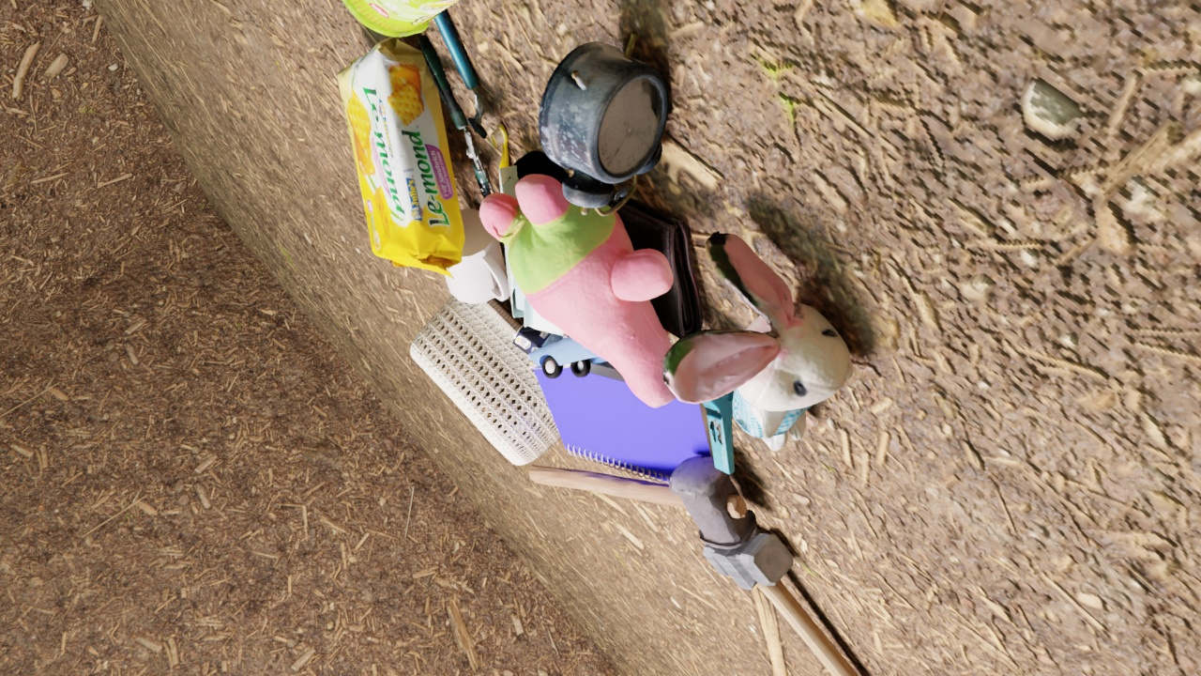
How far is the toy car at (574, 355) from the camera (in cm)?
85.0
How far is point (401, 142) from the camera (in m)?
0.890
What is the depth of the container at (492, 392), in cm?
111.9
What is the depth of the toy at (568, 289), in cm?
72.0
